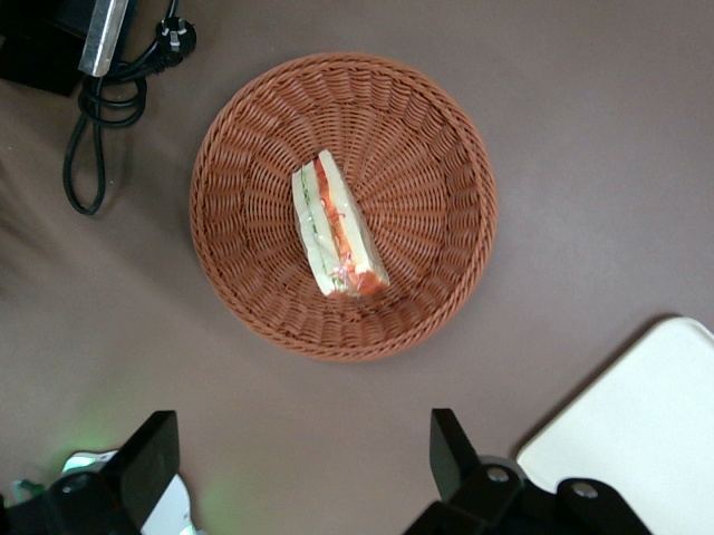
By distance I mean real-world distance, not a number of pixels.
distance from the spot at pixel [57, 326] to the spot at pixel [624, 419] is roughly 67.3 cm
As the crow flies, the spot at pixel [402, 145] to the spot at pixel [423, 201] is 5.9 cm.
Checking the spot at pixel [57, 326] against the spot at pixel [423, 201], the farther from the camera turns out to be the spot at pixel [57, 326].
